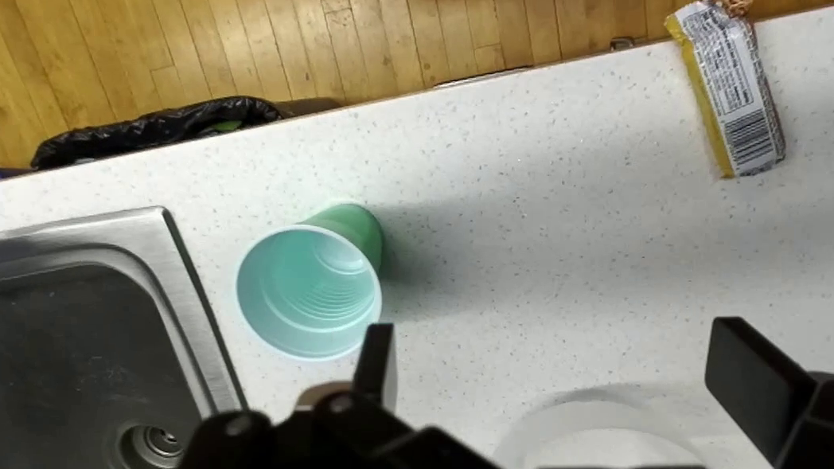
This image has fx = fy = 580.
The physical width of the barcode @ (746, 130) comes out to 28 millimetres.
